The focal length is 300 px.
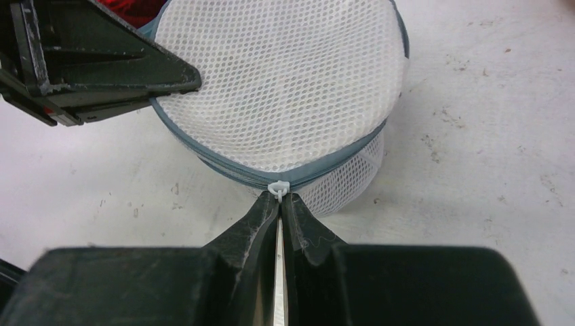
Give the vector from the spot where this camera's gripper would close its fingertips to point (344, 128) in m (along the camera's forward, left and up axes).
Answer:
(0.005, -0.034, 0.036)

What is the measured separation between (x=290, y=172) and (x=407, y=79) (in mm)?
205

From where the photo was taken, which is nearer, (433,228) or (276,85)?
(276,85)

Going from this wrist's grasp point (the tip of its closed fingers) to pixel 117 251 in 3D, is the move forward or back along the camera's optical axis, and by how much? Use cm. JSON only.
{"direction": "back", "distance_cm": 11.6}

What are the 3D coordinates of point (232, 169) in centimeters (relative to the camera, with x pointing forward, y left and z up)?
(15.6, 2.8, -0.4)

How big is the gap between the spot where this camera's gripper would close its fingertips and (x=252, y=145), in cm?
3.4

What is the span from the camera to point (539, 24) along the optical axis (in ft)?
0.874

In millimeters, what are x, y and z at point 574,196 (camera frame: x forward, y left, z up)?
(218, -217, -25)

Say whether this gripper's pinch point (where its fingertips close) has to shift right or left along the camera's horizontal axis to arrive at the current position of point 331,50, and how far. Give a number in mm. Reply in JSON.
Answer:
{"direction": "right", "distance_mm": 31}

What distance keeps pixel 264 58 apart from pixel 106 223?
30.9cm

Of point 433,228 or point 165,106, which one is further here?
point 433,228

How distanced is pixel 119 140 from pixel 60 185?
111mm

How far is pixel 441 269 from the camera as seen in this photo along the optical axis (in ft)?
0.106

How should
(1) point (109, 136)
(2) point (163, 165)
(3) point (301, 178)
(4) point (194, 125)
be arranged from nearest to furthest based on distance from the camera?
(3) point (301, 178)
(4) point (194, 125)
(2) point (163, 165)
(1) point (109, 136)

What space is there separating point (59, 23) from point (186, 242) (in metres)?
0.226

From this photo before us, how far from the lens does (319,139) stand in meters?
0.154

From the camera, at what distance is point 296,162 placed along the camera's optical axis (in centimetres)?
15.1

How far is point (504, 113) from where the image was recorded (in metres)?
0.252

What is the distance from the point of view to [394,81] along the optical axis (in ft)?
0.513

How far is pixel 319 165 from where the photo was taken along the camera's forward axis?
0.149m

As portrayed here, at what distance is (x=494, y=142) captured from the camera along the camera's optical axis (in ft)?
0.811

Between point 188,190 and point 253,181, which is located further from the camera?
point 188,190

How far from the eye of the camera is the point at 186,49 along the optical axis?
0.192m

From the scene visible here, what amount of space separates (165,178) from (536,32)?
0.408 m

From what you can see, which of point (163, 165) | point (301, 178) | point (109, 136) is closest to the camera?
point (301, 178)

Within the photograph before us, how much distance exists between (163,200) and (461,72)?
0.343 metres

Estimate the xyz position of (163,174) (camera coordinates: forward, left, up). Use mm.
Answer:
(356, 147, -15)
